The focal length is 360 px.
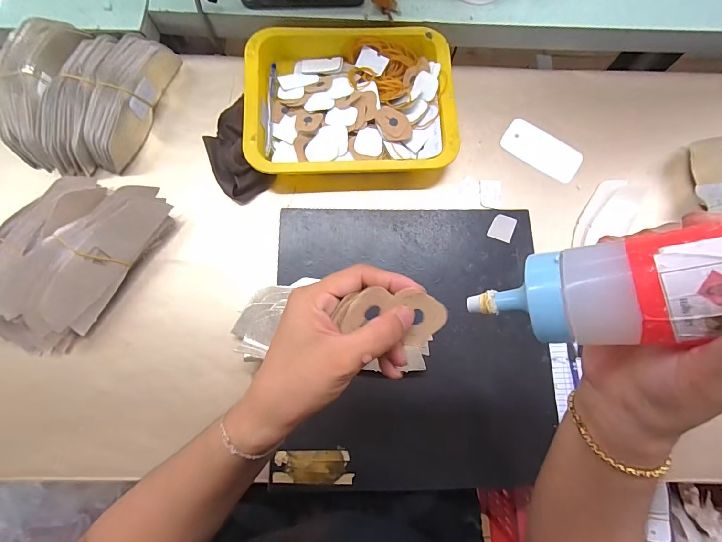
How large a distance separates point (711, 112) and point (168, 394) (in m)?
0.80

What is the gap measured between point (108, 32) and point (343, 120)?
0.32 metres

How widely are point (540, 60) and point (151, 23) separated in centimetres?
118.5

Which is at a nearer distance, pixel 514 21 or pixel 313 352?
pixel 313 352

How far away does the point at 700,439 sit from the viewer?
44.4 cm

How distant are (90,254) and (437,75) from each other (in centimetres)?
44.7

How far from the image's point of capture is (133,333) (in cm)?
41.7

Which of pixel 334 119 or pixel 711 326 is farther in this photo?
pixel 334 119

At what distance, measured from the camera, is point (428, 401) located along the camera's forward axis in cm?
39.7

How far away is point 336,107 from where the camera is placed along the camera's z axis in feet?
1.50

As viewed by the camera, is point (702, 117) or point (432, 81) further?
point (702, 117)

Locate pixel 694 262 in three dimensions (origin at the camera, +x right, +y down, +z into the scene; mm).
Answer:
(124, -3, 135)

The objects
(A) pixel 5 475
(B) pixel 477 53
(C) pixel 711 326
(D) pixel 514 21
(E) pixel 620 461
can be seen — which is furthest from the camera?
(B) pixel 477 53

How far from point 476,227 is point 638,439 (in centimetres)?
27.9

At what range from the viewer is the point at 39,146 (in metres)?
0.42

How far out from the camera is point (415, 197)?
46.8 centimetres

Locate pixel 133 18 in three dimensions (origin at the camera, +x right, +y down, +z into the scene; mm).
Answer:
(-291, -323, 466)

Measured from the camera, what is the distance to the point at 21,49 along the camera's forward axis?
1.376ft

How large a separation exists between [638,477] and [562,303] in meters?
0.13

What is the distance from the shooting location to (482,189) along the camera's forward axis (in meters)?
0.47

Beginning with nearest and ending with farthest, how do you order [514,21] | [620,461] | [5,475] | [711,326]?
[711,326] < [620,461] < [5,475] < [514,21]

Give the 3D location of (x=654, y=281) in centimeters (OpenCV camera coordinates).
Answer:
(11.5, 0.4, 14.2)

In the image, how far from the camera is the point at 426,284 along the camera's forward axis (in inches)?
16.40
